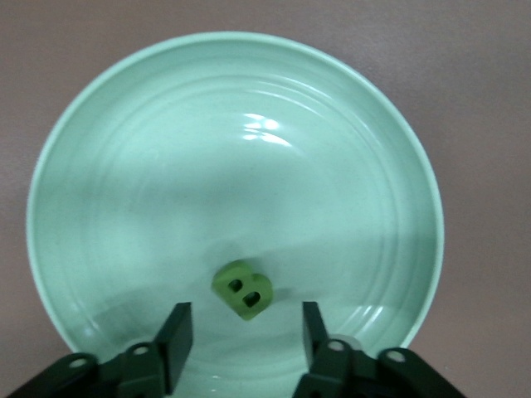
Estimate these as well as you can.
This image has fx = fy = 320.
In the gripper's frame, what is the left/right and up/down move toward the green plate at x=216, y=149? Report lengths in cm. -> 1.5 cm left and 8.5 cm up
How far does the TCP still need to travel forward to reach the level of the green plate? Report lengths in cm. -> ~1.0 cm
